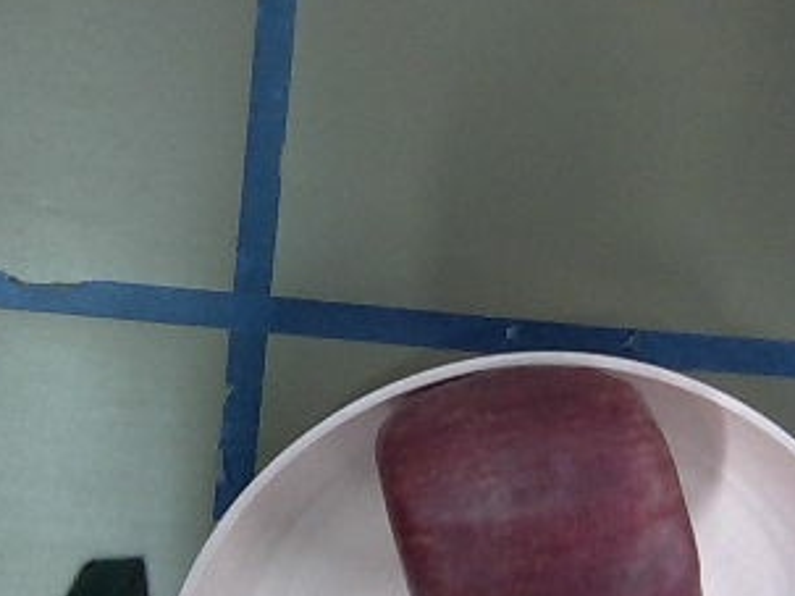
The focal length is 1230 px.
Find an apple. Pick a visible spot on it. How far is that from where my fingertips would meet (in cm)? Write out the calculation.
Where the fingertips would meet: pixel (516, 595), depth ≈ 15.9 cm
Apple: pixel (531, 484), depth ≈ 25.7 cm
Forward = object depth − fingertip depth = 25.7 − 15.9 = 9.8 cm
Right of the fingertips ≈ 1.0 cm
Down from the fingertips ≈ 0.0 cm
Total distance = √(forward² + right² + down²) = √(9.8² + 1.0² + 0.0²) = 9.9 cm
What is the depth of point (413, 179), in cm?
31.9
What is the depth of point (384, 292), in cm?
32.3
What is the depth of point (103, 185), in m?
0.32
